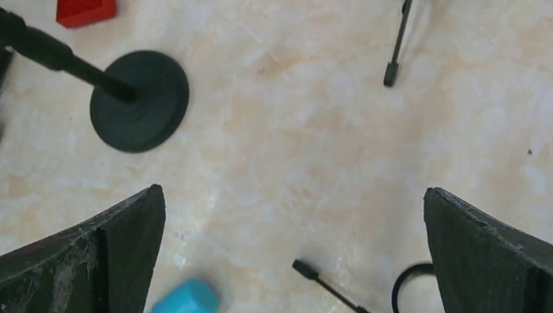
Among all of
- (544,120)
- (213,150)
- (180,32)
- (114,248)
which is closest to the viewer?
(114,248)

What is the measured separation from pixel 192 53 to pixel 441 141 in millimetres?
265

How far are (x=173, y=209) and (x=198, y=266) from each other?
0.196ft

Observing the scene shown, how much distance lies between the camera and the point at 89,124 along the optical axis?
0.480 meters

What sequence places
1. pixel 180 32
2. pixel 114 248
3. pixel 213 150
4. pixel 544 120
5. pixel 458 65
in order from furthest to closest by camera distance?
pixel 180 32, pixel 213 150, pixel 458 65, pixel 544 120, pixel 114 248

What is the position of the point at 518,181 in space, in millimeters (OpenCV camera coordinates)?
(190, 20, 332)

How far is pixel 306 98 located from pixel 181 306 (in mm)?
207

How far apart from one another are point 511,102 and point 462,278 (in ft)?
0.938

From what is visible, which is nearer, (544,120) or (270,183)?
(544,120)

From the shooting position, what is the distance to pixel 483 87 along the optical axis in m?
0.355

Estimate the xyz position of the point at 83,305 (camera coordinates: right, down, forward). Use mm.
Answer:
(-41, 32, 98)

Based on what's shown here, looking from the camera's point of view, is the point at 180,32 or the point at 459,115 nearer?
the point at 459,115

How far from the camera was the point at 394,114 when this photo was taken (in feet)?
1.231

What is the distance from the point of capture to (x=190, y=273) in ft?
1.330

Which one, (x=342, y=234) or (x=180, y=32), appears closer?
(x=342, y=234)

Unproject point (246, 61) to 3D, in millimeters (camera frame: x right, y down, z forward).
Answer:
(-30, -96, 435)

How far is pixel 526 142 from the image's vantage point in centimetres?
33.6

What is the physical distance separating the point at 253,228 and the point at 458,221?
0.292 m

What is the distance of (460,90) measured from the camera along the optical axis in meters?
0.361

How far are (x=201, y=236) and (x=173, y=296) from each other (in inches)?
2.47

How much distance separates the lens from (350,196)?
0.373m

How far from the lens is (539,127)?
335 millimetres

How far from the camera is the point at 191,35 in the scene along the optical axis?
0.463m
